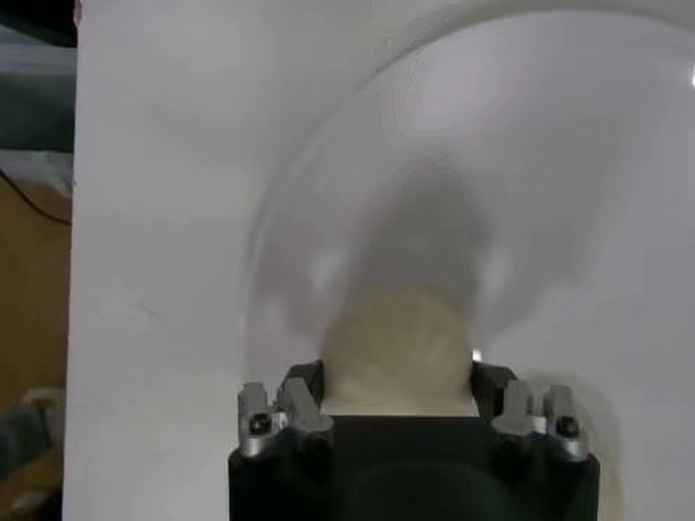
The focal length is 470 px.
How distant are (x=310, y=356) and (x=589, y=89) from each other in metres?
0.194

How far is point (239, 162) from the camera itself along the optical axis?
256 millimetres

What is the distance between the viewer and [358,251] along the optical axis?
0.243m

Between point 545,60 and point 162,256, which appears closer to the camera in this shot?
point 545,60

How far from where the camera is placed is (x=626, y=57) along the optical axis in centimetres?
21.5

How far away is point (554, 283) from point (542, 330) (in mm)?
26

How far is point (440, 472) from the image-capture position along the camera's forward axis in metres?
0.136

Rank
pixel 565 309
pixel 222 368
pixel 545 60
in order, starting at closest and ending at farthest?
pixel 545 60
pixel 565 309
pixel 222 368

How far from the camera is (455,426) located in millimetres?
162

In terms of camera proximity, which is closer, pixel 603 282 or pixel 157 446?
pixel 603 282

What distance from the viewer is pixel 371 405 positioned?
22.0 centimetres

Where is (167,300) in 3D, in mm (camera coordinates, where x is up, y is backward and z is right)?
(-22, -263, -98)

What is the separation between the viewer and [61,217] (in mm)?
953

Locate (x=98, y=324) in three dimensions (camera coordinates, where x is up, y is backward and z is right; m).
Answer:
(-0.036, -0.266, -0.137)

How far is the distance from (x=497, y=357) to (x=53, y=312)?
3.386ft

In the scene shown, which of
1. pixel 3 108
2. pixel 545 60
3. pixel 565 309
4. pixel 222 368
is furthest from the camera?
pixel 3 108

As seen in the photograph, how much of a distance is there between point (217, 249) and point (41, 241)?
36.60 inches

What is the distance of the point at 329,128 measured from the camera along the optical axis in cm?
22.6

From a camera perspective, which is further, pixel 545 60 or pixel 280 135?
pixel 280 135

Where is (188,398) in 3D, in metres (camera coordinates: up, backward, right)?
(-0.076, -0.264, -0.087)

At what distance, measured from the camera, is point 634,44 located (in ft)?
0.697

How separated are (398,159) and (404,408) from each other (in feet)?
0.397

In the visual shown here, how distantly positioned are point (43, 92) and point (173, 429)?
0.762 metres
